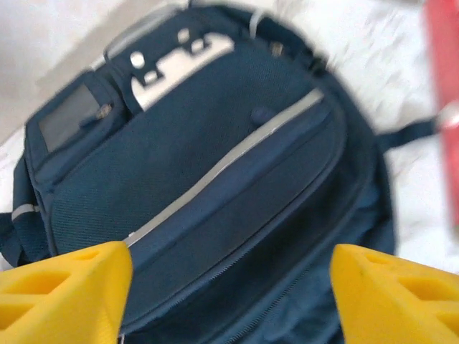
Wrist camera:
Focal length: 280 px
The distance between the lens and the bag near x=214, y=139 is 8.7 inches.
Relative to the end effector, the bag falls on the left.
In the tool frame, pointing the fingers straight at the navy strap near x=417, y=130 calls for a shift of 8.3 inches to the right and 1.7 inches down.
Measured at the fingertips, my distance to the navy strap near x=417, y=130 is 12.5 inches.
